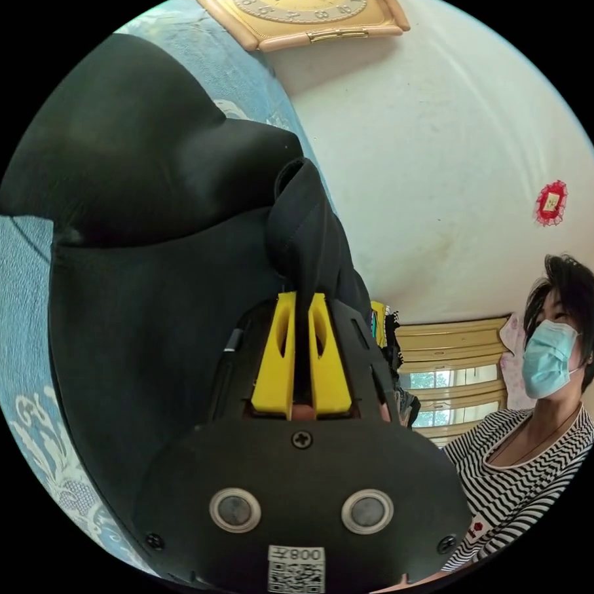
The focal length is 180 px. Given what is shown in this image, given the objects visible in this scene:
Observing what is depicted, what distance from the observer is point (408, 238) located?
714 mm

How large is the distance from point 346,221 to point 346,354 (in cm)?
72.6

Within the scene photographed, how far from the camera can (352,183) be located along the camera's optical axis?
0.550 m

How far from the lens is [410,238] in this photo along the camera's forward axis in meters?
0.712

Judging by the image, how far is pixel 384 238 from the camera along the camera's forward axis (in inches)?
29.38

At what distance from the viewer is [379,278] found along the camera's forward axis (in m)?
1.026

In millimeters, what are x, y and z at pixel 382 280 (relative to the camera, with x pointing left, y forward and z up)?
(-513, 1044, 102)

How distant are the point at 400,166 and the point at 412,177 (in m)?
0.059

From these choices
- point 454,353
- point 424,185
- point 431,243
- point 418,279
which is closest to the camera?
point 424,185

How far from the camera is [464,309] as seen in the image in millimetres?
1244

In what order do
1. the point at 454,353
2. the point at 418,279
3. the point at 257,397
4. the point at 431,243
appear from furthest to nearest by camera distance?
the point at 454,353 → the point at 418,279 → the point at 431,243 → the point at 257,397

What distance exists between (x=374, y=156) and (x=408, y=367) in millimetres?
1753

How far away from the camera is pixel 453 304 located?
3.951 feet

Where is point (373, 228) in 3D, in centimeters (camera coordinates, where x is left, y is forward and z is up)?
(-32.1, 71.1, 28.9)

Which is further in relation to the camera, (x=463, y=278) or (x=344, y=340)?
(x=463, y=278)

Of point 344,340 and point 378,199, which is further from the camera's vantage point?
point 378,199

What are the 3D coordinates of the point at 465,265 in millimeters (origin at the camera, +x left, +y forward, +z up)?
(-939, 764, 184)

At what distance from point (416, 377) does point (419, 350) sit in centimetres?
27.3

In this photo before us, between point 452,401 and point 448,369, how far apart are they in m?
0.331

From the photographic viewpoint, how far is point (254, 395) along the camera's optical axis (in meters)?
0.064

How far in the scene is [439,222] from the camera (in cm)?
58.8

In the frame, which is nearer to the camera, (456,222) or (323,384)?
(323,384)

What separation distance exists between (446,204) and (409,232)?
0.675ft
